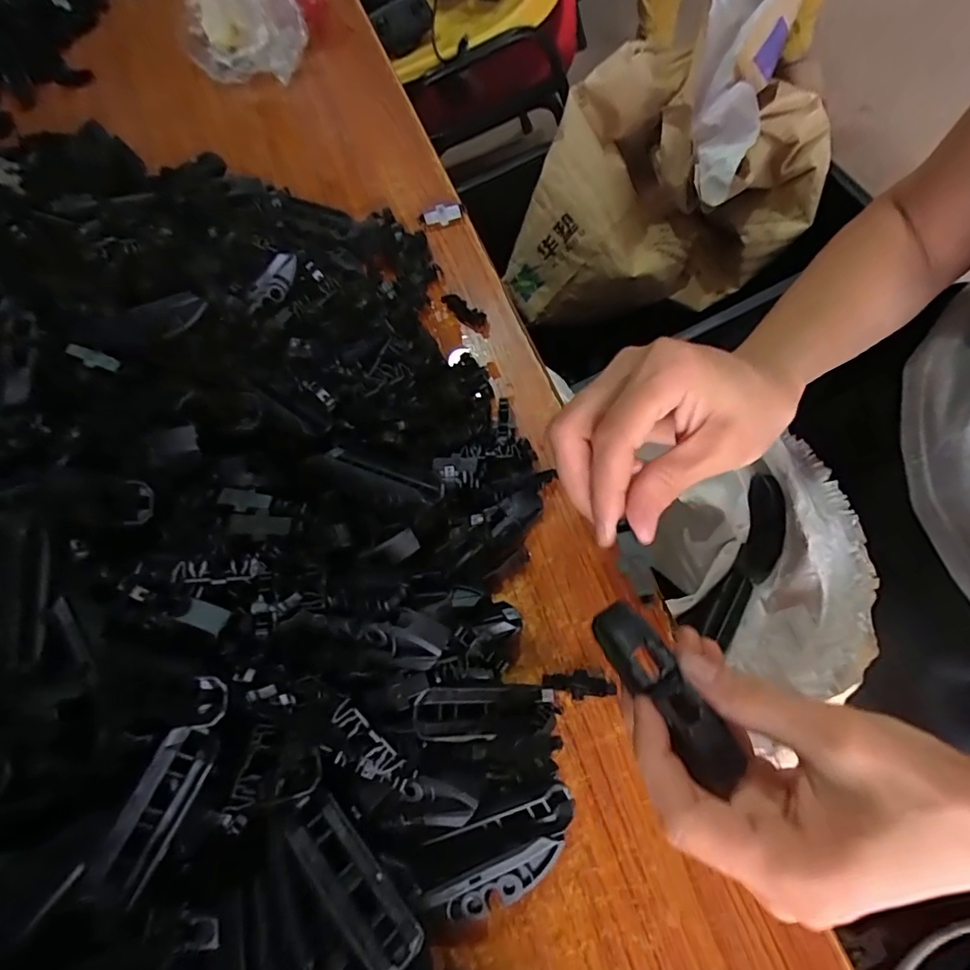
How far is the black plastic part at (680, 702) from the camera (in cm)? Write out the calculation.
Edges: (604, 608), (738, 787)
Real size ≈ 8.5 cm
Size in the image = √((738 − 604)² + (787 − 608)²) = 224 px
Focal length ≈ 530 px
Depth = focal length × real size / size in the image = 530 × 8.5 / 224 = 20.1 cm
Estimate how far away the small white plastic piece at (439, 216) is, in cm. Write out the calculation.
Edges: (423, 223), (462, 207)
Real size ≈ 3.1 cm
Size in the image = √((462 − 423)² + (223 − 207)²) = 42 px
Depth = focal length × real size / size in the image = 530 × 3.1 / 42 = 39.1 cm
